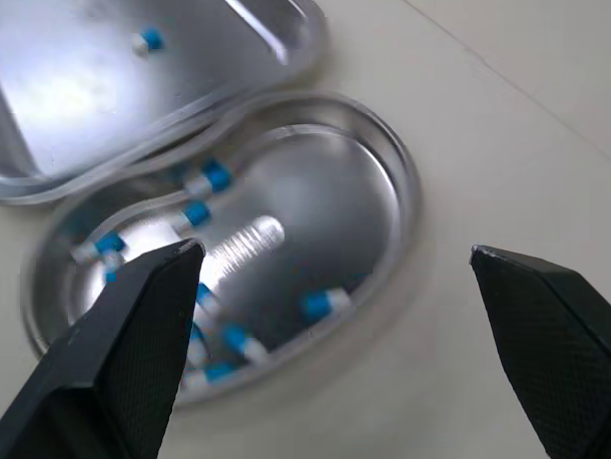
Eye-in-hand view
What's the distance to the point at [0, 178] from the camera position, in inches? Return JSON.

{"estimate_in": 7.2}

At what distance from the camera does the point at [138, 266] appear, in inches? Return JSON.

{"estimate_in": 3.0}

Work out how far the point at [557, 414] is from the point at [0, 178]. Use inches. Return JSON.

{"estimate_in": 8.9}

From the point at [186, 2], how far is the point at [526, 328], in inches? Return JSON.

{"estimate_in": 11.6}

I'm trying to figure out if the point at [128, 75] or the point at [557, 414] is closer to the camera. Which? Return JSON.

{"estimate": "point at [557, 414]"}

